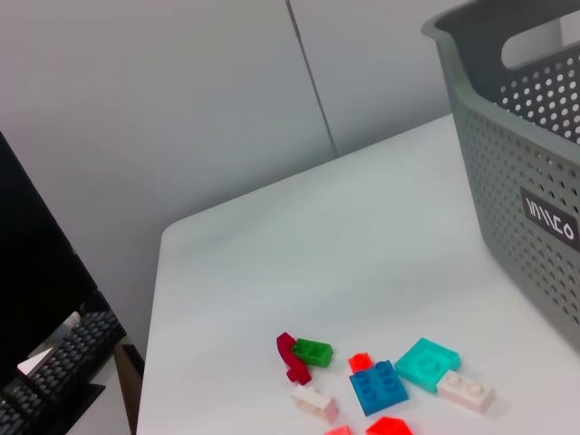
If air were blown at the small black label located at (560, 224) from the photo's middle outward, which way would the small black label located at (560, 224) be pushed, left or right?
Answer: right
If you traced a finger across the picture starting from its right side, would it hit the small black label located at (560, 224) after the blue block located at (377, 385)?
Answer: no
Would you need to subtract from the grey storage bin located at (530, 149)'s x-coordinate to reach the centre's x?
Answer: yes
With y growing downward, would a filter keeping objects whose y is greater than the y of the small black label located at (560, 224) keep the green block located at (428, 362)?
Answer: yes
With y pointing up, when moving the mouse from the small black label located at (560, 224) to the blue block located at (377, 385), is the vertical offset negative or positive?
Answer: negative
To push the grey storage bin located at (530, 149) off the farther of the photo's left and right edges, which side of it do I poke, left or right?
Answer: right
